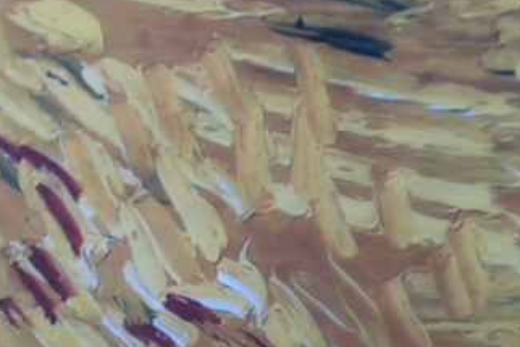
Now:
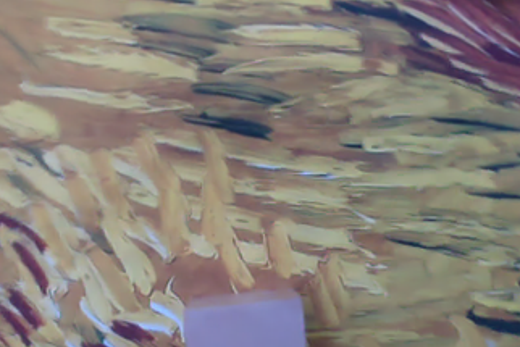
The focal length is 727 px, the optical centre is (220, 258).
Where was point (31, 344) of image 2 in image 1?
[57, 320]
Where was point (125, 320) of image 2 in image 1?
[183, 294]
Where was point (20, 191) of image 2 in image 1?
[49, 117]
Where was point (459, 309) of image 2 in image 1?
out of view
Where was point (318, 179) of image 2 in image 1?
[453, 116]
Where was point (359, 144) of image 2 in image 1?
[510, 70]
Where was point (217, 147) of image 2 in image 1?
[315, 68]
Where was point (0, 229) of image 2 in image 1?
[22, 167]
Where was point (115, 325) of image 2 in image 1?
[169, 300]
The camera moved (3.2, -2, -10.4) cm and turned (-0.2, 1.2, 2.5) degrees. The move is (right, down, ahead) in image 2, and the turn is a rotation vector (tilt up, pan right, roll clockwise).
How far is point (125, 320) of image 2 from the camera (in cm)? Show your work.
In image 1: (183, 294)
Lens distortion: small
Without the rotation = (183, 294) rotated by (0.2, -1.2, -2.5) degrees = (169, 293)
Disparity in x = 169 - 125 = 44 px
Pixels from centre = 169 - 220 = -51 px
Depth = (focal length · move right - pixels from centre · move ahead) / disparity = (727 · 3.2 - (-51) · (-10.4)) / 44 = (2326.4 - 530.4) / 44 = 1796 / 44 = 40.8 cm
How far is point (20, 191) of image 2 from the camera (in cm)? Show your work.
In image 1: (49, 117)
Lens distortion: small
Without the rotation = (49, 117) rotated by (0.2, -1.2, -2.5) degrees = (27, 122)
Disparity in y = 122 - 191 = -69 px
Pixels from centre = 122 - 258 = -136 px
Depth = (focal length · move down - pixels from centre · move ahead) / disparity = (727 · (-2) - (-136) · (-10.4)) / (-69) = (-1454 - 1414.4) / (-69) = -2868.4 / (-69) = 41.6 cm
